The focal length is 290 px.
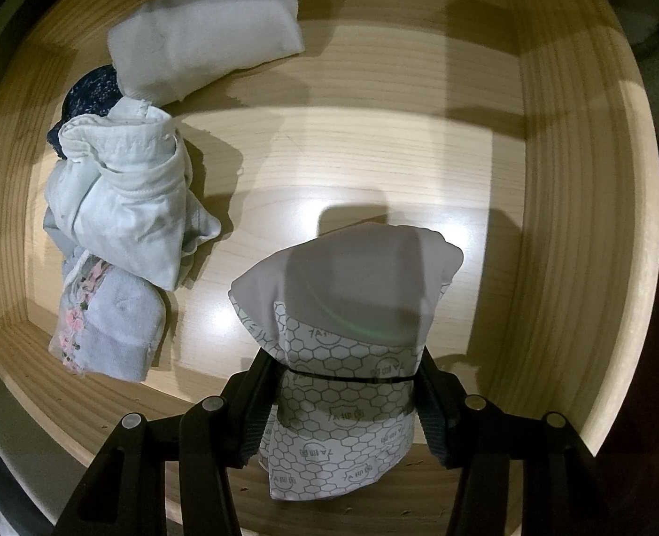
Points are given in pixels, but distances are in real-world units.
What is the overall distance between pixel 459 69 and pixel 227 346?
0.349 m

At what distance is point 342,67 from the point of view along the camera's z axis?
22.1cm

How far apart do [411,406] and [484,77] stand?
0.934 feet

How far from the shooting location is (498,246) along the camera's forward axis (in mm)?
223

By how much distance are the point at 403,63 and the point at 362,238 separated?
0.223 metres

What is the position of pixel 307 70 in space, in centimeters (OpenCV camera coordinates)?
(-2.3, -18.4, 22.5)

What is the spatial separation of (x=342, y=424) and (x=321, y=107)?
0.789 feet

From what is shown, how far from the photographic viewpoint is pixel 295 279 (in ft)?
0.299

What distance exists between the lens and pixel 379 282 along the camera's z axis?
3.49 inches

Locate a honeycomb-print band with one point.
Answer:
(344,358)

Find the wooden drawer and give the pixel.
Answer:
[555, 236]

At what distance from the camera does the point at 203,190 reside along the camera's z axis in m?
0.249

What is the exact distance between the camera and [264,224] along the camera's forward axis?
245 millimetres

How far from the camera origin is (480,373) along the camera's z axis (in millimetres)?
237

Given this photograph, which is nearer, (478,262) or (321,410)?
(321,410)

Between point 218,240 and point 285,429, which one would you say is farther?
point 218,240

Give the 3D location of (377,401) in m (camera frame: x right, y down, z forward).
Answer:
(0.015, 0.043, 0.085)

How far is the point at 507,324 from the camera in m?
0.229
